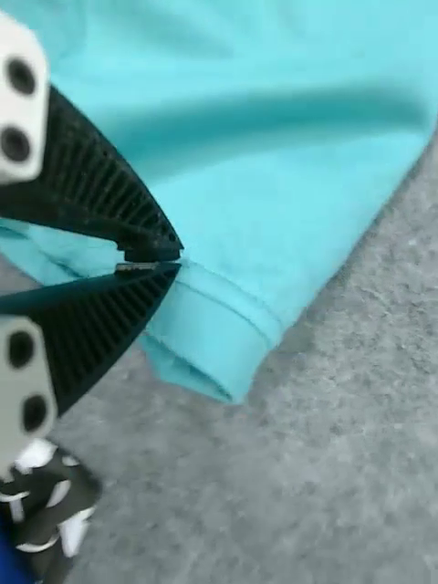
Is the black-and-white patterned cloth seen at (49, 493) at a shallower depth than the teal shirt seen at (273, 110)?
No

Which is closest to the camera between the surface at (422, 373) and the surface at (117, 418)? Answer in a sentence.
I'd say the surface at (422, 373).

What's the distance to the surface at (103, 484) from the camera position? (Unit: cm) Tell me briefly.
Estimated at 17.9cm.

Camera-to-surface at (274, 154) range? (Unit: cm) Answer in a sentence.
It's about 14.1cm away.

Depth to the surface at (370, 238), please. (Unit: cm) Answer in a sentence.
I'd estimate 14.4cm.

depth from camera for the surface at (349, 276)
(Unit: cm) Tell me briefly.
Somewhere near 14.7cm.

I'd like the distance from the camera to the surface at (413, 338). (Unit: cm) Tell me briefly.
Approximately 14.2cm.

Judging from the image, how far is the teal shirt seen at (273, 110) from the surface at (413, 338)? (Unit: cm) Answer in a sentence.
My estimate is 9.1cm.

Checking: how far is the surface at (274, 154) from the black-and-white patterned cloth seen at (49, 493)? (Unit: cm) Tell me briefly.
Approximately 15.9cm.

